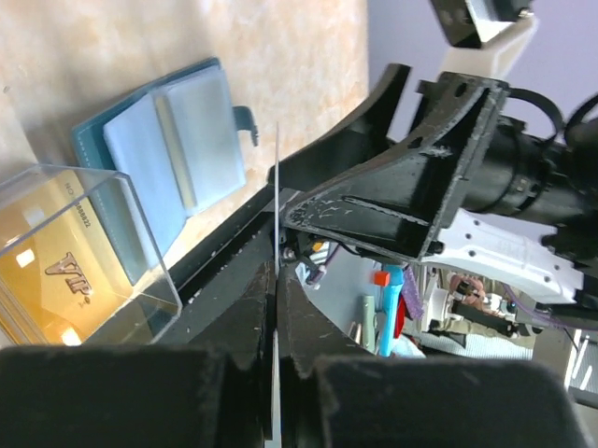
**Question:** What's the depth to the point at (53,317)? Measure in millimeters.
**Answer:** 195 millimeters

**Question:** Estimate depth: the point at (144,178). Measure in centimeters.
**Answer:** 23.9 centimeters

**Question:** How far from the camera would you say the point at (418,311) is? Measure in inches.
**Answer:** 41.3 inches

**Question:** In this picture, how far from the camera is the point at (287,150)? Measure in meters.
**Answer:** 0.447 meters

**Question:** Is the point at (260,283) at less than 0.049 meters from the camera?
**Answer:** no

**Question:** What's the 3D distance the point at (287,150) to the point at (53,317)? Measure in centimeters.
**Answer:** 30.3 centimeters

